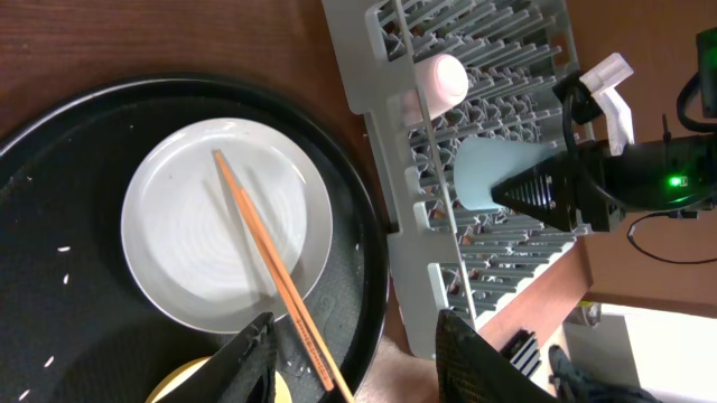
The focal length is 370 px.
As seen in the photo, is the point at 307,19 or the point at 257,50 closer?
the point at 257,50

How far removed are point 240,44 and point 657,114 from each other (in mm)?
733

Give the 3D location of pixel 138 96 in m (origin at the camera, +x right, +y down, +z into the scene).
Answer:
(-0.178, -0.085, 0.291)

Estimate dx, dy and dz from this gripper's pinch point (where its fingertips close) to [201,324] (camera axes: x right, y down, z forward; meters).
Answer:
(-0.127, 0.065, 0.197)

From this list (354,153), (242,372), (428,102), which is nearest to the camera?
(242,372)

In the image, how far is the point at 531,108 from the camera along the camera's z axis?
2.327 ft

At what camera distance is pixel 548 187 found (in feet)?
1.039

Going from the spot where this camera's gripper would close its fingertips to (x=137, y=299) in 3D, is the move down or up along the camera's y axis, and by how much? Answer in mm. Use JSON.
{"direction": "down", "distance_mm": 42}

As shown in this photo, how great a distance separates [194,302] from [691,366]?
2.504 metres

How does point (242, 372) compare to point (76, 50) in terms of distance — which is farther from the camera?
point (76, 50)

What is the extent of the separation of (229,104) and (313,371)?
0.275 meters

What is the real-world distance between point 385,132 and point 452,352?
13.67 inches

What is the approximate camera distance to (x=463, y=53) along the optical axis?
1.769ft

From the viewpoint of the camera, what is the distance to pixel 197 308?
30.1cm

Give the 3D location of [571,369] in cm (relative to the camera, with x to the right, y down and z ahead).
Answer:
(133.4, 105.4, 226.0)

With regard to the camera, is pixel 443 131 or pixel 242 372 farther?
pixel 443 131

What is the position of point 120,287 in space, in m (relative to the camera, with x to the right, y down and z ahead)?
(-0.181, 0.065, 0.274)

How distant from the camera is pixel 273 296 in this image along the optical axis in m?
0.350

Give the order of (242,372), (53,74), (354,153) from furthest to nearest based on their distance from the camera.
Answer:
(354,153) → (53,74) → (242,372)

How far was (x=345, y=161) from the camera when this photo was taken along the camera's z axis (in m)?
0.405

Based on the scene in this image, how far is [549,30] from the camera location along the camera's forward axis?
2.240 ft

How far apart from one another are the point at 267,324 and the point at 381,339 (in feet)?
1.245

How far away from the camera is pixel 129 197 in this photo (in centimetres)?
26.8

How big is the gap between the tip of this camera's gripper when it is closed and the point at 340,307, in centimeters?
31.4

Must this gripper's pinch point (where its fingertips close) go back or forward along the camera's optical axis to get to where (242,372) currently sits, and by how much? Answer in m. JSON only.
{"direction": "back", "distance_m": 0.027}

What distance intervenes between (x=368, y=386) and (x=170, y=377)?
0.221 m

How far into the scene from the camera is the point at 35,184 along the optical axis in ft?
0.817
